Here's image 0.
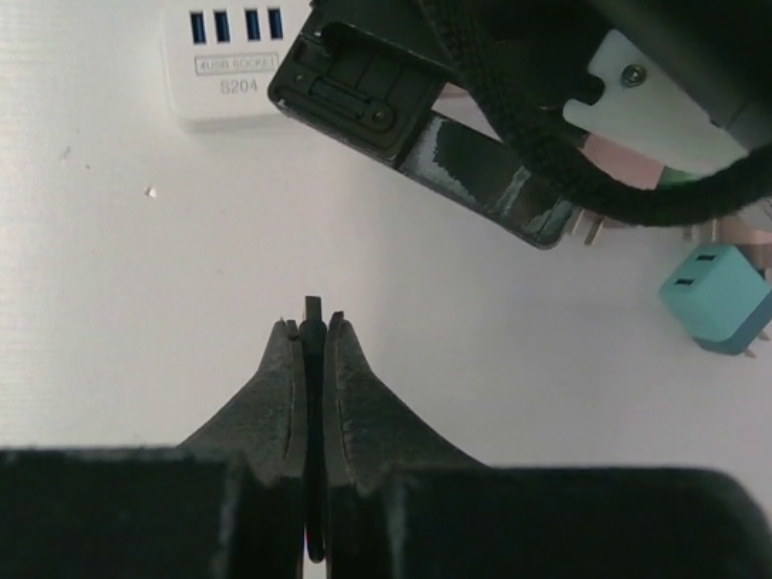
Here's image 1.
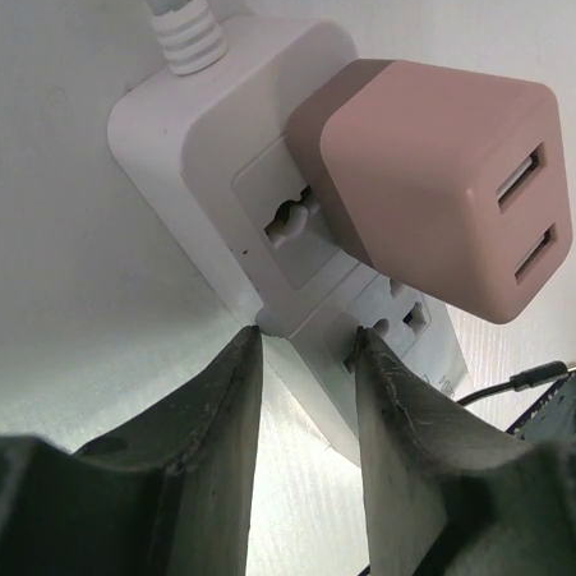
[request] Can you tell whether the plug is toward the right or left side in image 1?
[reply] Right.
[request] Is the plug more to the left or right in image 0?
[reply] Right.
